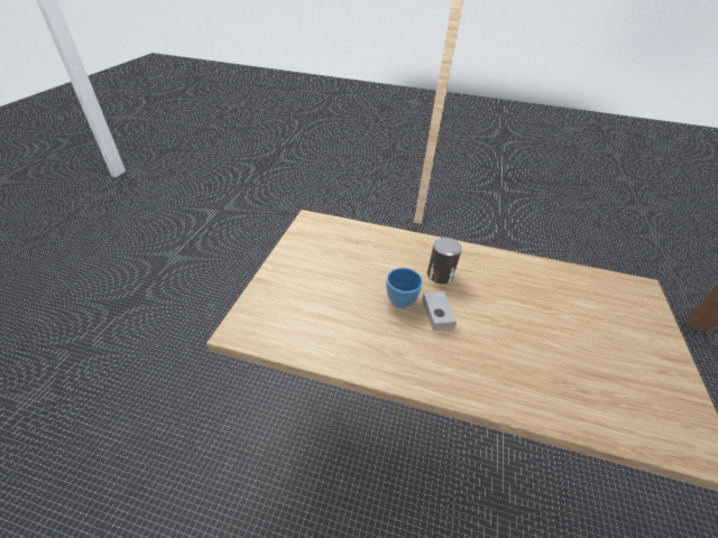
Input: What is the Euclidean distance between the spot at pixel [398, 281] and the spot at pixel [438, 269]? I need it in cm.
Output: Approximately 11 centimeters
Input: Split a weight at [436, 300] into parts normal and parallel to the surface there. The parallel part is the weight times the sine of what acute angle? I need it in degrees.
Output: Approximately 0 deg
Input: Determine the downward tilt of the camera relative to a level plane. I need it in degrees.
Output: Approximately 42 deg
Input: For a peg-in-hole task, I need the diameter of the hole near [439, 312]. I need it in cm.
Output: Approximately 3 centimeters
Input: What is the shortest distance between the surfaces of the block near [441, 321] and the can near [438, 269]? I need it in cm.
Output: Approximately 5 centimeters
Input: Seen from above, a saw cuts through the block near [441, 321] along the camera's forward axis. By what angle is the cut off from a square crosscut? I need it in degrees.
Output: Approximately 82 deg
